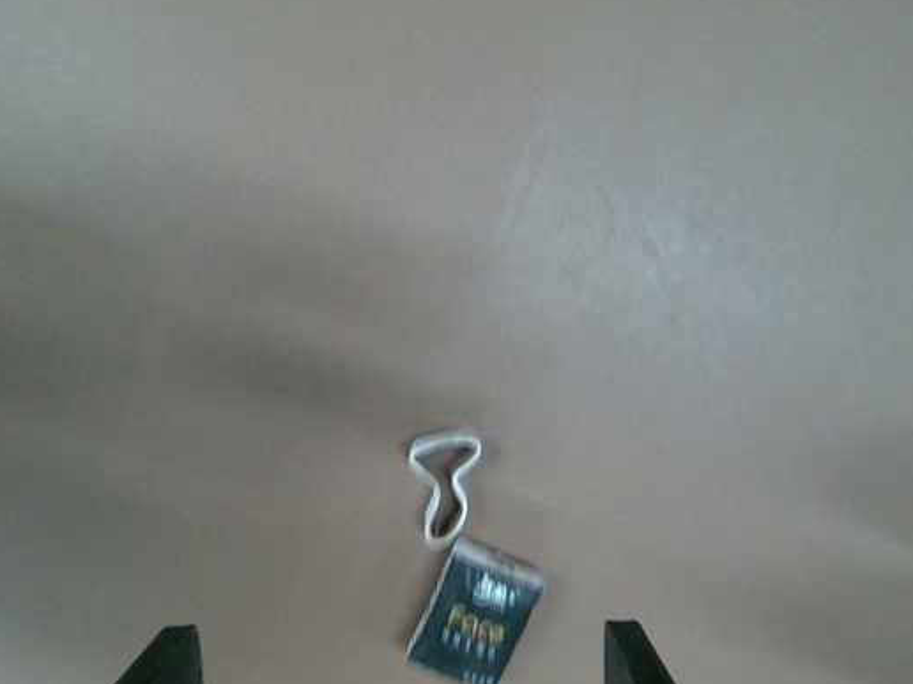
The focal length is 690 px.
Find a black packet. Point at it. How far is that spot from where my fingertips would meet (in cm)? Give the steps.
Where the fingertips would meet: pixel (403, 635), depth: about 16.4 cm
Black packet: pixel (473, 623), depth: about 37.6 cm
Forward = object depth - fingertip depth = 37.6 - 16.4 = 21.2 cm
Right of the fingertips: about 2.4 cm
Down from the fingertips: about 7.1 cm
Total distance = sqrt(forward^2 + right^2 + down^2) = sqrt(21.2^2 + 2.4^2 + 7.1^2) = 22.5 cm
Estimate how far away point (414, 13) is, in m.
0.320
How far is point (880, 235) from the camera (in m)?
0.333
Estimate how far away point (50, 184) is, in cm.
34.3
